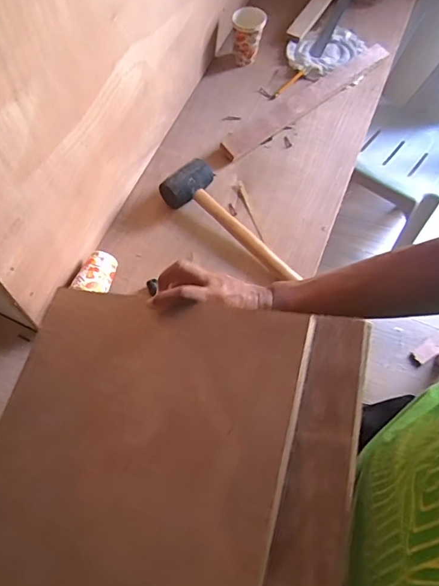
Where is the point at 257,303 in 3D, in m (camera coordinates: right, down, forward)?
(0.039, 0.010, 0.545)

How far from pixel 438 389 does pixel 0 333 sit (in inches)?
24.43

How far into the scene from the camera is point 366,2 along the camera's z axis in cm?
106.0

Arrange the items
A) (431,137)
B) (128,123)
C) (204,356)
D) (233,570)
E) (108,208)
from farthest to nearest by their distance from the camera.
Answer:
(431,137) > (108,208) > (128,123) > (204,356) > (233,570)

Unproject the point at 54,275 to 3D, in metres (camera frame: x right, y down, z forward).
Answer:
(-0.266, -0.029, 0.667)

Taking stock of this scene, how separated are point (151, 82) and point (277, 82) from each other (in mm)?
358

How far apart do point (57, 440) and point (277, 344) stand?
10.50 inches

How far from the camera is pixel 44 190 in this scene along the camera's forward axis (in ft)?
1.796

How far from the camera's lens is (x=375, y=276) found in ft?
1.679

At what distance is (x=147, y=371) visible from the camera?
1.630ft

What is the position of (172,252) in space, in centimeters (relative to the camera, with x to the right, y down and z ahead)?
(-9.1, -7.5, 78.7)

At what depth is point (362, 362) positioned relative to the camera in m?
0.447

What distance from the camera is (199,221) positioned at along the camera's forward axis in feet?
2.676

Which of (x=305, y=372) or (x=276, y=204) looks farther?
(x=276, y=204)

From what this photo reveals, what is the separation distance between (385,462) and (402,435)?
1.33 inches

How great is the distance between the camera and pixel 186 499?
16.55 inches

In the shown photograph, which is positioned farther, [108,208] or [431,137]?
[431,137]

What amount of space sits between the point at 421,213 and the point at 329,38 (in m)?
0.545

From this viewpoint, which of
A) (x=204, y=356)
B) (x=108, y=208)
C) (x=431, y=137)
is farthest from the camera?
(x=431, y=137)

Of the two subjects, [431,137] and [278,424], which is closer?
[278,424]

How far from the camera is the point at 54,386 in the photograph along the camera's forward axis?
52.5cm

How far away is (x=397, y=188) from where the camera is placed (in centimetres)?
131.1

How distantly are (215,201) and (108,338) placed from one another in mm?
370
